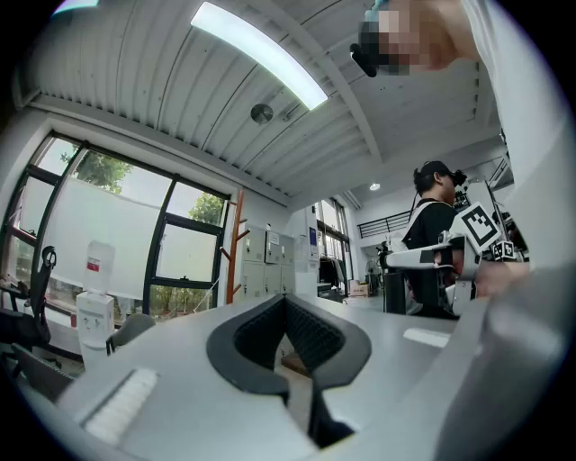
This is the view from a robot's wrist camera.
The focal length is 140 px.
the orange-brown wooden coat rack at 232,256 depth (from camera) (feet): 2.2
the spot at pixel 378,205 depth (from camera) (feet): 23.5
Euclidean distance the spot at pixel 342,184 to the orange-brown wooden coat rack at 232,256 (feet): 7.2
